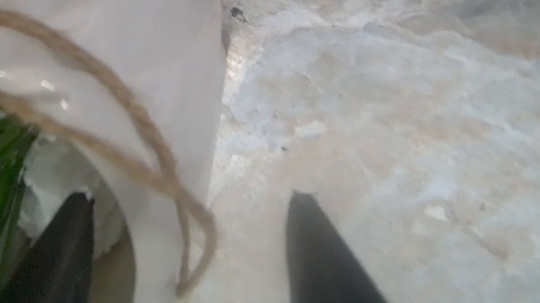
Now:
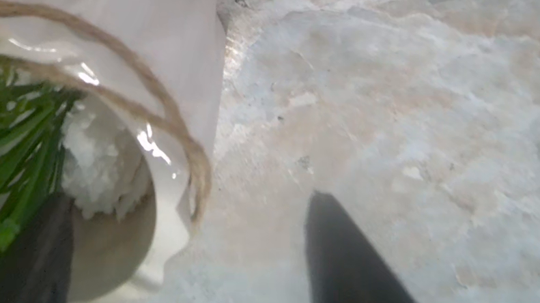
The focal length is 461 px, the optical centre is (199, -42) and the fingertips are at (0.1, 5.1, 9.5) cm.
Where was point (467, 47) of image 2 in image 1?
[503, 70]
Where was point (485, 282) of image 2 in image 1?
out of view
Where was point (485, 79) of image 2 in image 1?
[523, 107]
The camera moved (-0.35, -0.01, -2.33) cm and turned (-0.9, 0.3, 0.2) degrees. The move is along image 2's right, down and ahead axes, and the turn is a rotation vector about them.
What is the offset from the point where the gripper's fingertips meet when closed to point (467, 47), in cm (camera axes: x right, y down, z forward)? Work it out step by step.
In image 1: (503, 70)
Lens distortion: small
Without the rotation = (503, 70) rotated by (0.9, -0.3, -0.2) degrees = (499, 61)
Shift in x = 499 - 467 = 32 px
Pixels from centre = 499 - 199 = 300 px
Depth = (focal length × move right - pixels from centre × move ahead) / shift = (461 × (-0.35) - 300 × (-2.33)) / 32 = (-161.35 - (-699)) / 32 = 537.65 / 32 = 16.8 cm
Right of the camera ≈ 9.8 cm
Down from the camera ≈ 3.0 cm
Offset = (right, down, depth) - fingertips = (9.8, 3.0, 16.8) - (0.1, 5.1, 9.5) = (9.7, -2.1, 7.3) cm
If I closed now, would that point be between the fingertips? no
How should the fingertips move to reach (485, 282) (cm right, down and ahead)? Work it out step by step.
In image 1: out of view, so can't triangulate
Depth ≈ 21.0 cm
Right of the camera ≈ 13.1 cm
Down from the camera ≈ 13.8 cm
Offset = (right, down, depth) - fingertips = (13.1, 13.8, 21.0) - (0.1, 5.1, 9.5) = (13.0, 8.7, 11.5) cm
If I closed now, would that point be between the fingertips? no
